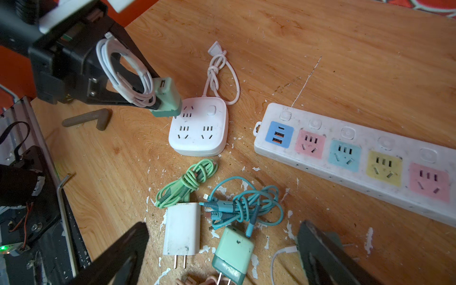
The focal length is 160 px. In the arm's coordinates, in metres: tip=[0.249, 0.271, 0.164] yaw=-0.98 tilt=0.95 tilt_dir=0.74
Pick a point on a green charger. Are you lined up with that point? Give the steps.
Green charger: pixel (235, 248)
Spot straight below the gripper: (243, 226)
Offset right in the picture ≈ -0.009 m
Offset up in the picture ≈ -0.022 m
Picture right, in the arm's axes = (cos(yaw), sin(yaw)) = (cos(-0.98), sin(-0.98)) = (0.557, -0.830)
Picture up, in the arm's axes = (-sin(yaw), cos(yaw)) = (0.830, 0.557)
Move = offset right × picture right + offset up × picture up = -0.009 × (0.557, -0.830) + (-0.022) × (0.830, 0.557) = (-0.023, -0.005) m
New position = tip + move = (0.249, 0.271) + (-0.023, -0.005) = (0.226, 0.266) m
Length of the move = √((-0.023)² + (-0.005)²) = 0.024 m
Lined up (within 0.02 m)? 0.024 ≥ 0.02, so no
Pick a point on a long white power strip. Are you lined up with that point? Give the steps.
Long white power strip: pixel (401, 169)
Spot straight below the gripper: (243, 226)
Offset right in the picture ≈ 0.196 m
Offset up in the picture ≈ 0.055 m
Picture right, in the arm's axes = (cos(yaw), sin(yaw)) = (cos(-0.98), sin(-0.98)) = (0.557, -0.830)
Picture up, in the arm's axes = (-sin(yaw), cos(yaw)) = (0.830, 0.557)
Move = offset right × picture right + offset up × picture up = 0.196 × (0.557, -0.830) + 0.055 × (0.830, 0.557) = (0.155, -0.132) m
New position = tip + move = (0.249, 0.271) + (0.155, -0.132) = (0.404, 0.139) m
Length of the move = √(0.155² + (-0.132)²) = 0.204 m
Lined up (within 0.02 m)? 0.204 ≥ 0.02, so no
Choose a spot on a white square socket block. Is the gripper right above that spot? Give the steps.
White square socket block: pixel (198, 131)
Spot straight below the gripper: (243, 226)
Offset right in the picture ≈ -0.062 m
Offset up in the picture ≈ 0.133 m
Picture right, in the arm's axes = (cos(yaw), sin(yaw)) = (cos(-0.98), sin(-0.98)) = (0.557, -0.830)
Picture up, in the arm's axes = (-sin(yaw), cos(yaw)) = (0.830, 0.557)
Move = offset right × picture right + offset up × picture up = -0.062 × (0.557, -0.830) + 0.133 × (0.830, 0.557) = (0.076, 0.126) m
New position = tip + move = (0.249, 0.271) + (0.076, 0.126) = (0.325, 0.397) m
Length of the move = √(0.076² + 0.126²) = 0.147 m
Lined up (within 0.02 m)? 0.147 ≥ 0.02, so no
